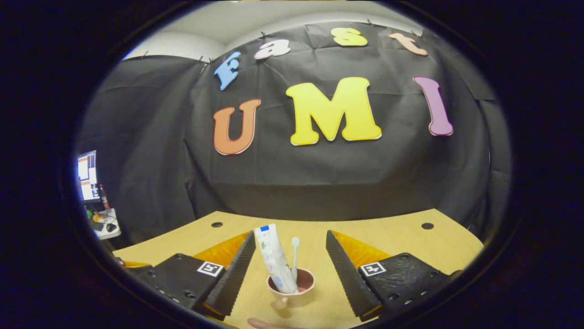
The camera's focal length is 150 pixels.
Would you say point [332, 197] sits under 1 m away from the camera?

yes

Where along the depth axis is point [330, 205], counting from the camera? (Unit: meters) No need to be exact. Digits only.

0.49

Estimate how far from the lens point [323, 161] is. (Unit: meters) No need to be exact. Digits only.

0.50

Taking depth into account, what's the distance between point [258, 142] and point [404, 158]? (Unit: meters) No need to be exact. Digits only.

0.56

Camera distance of point [336, 81]? (Unit: meters) No need to be exact. Digits only.

0.49

In the actual world, point [323, 161] is how far from point [324, 98]? (Unit: meters) No need to be exact. Digits only.

0.29

From where this photo was taken, how far away is point [404, 158]? (Unit: meters) No need to be exact. Digits only.

0.40

In this picture, how far from the camera is point [324, 98]? (Unit: meters) No need to be exact. Digits only.

0.51

